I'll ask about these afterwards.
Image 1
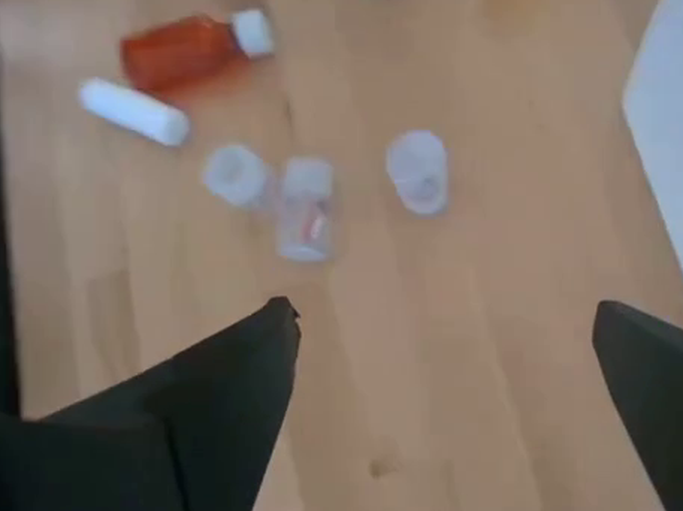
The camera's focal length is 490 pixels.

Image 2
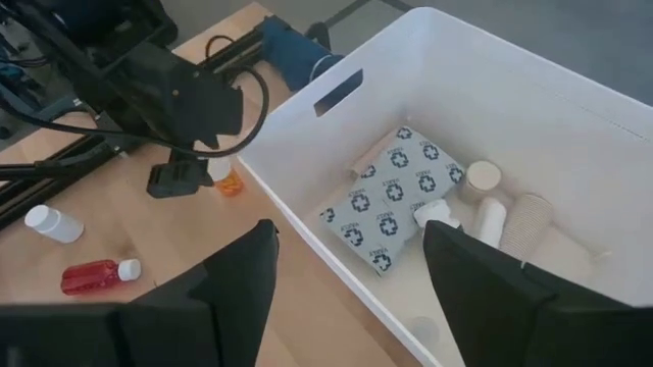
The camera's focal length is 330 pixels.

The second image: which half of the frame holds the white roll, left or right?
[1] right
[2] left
1
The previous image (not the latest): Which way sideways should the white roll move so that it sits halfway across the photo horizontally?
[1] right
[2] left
1
